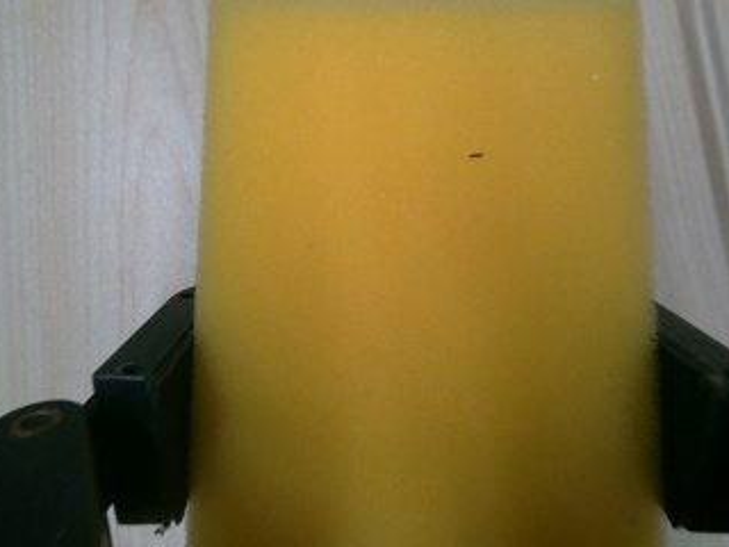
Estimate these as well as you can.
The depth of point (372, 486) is 0.063 metres.
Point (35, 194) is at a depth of 0.134 metres.
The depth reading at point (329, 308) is 0.063 metres.
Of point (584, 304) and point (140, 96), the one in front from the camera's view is point (584, 304).
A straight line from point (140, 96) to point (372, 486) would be 0.125 metres long.
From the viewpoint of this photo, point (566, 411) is 0.063 metres away.
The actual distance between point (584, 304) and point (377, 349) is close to 0.027 metres.
